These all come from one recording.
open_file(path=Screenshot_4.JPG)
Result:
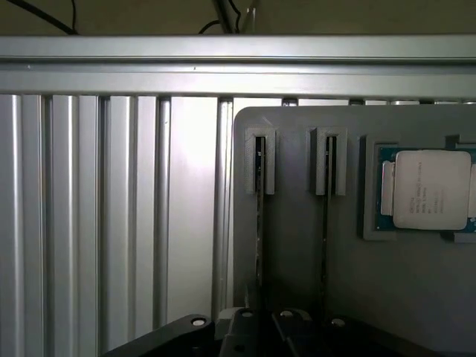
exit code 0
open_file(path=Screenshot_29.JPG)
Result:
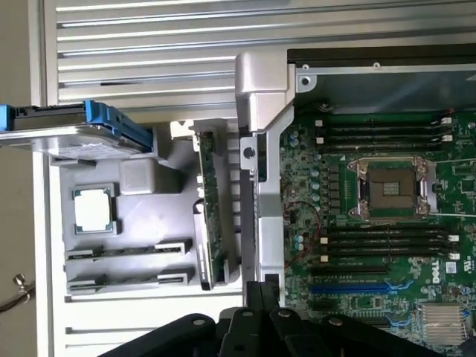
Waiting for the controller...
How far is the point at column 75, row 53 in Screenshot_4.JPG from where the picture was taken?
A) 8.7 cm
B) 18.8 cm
B
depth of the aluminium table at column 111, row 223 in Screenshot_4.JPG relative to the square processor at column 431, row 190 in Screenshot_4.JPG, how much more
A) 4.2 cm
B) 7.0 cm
A
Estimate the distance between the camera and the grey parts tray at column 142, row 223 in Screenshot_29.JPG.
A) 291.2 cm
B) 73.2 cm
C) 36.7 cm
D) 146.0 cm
C
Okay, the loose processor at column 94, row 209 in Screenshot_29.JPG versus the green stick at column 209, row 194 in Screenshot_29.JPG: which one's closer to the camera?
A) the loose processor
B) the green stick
B
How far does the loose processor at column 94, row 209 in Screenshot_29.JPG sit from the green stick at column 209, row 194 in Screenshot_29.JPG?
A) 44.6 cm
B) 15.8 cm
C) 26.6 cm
B
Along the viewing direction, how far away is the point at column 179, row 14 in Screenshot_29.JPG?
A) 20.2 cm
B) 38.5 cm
B
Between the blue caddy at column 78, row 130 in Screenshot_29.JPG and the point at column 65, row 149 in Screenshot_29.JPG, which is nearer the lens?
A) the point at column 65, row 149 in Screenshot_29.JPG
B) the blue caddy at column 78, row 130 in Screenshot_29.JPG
B
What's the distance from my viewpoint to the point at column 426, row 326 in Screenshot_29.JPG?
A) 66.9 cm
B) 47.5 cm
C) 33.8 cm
C
